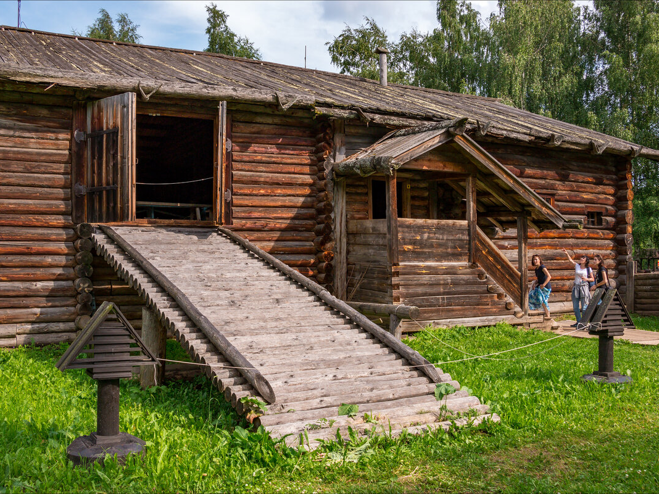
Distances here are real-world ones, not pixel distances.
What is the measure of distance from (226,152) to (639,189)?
22.3 metres

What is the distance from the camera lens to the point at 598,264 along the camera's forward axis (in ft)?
44.5

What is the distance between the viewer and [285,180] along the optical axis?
11488 mm

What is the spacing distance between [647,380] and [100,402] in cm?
679

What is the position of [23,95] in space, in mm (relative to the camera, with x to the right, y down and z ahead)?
(-4661, -2309, 9407)

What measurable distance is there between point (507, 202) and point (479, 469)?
308 inches

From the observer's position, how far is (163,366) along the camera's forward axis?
7.58 meters

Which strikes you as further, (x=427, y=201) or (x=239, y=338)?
(x=427, y=201)

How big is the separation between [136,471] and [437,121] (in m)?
9.94

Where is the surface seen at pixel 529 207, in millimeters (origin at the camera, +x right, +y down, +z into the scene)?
(3852, -760, 12067)

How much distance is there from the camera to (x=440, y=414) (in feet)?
20.1

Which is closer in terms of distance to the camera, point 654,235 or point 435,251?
point 435,251

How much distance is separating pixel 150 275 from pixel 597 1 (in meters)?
27.4

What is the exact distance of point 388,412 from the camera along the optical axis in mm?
5905

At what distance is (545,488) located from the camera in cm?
485

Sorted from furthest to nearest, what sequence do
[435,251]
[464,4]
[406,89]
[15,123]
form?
[464,4]
[406,89]
[435,251]
[15,123]

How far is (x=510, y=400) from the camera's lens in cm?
694

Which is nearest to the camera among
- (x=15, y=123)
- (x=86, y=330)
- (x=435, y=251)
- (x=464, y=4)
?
(x=86, y=330)

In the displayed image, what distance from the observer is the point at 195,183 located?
15.5 m

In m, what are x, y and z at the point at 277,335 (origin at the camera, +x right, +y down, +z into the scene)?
(-0.59, 1.00, 6.99)

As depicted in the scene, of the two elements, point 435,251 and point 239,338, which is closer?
point 239,338

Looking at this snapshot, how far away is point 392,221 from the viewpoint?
10785mm

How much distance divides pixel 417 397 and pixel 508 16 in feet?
84.4
